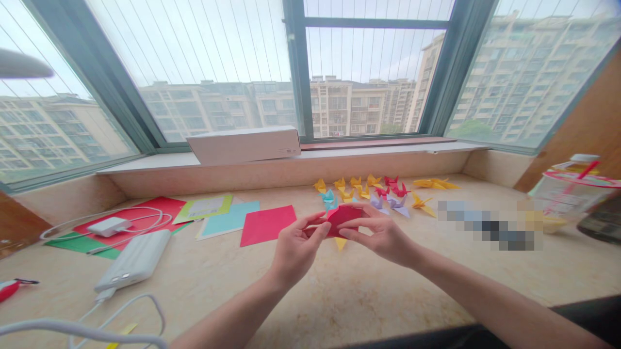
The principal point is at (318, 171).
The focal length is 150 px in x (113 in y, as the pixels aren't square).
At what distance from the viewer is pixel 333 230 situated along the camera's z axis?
0.871 ft

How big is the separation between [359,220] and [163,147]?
1007 millimetres

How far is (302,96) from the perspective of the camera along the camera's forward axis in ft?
2.322

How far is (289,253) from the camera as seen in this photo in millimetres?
221

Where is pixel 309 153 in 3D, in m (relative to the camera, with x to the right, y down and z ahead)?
(-0.037, -0.098, 0.638)

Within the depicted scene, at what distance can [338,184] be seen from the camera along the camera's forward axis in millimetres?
626

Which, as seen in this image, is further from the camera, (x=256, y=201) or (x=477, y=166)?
(x=477, y=166)

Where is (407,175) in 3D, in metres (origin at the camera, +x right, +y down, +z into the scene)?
(0.429, 0.026, 0.742)

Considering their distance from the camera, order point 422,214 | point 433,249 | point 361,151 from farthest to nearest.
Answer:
1. point 361,151
2. point 422,214
3. point 433,249

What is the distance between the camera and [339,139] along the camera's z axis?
893mm

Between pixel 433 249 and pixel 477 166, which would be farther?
pixel 477 166

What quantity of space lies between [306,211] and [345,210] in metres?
0.226

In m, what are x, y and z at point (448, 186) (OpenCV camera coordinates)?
(0.508, 0.076, 0.601)

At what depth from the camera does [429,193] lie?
0.558 meters

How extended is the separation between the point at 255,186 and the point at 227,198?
0.118 m

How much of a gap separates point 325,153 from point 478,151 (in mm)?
686

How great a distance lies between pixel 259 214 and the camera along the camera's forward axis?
0.468 metres

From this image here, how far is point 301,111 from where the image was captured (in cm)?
75.7

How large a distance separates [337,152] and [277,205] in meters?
0.365

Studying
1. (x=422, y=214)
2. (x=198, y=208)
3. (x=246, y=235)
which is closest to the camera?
(x=246, y=235)

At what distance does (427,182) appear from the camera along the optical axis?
0.618 meters

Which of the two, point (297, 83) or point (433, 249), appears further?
point (297, 83)

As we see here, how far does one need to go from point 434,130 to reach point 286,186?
3.065ft
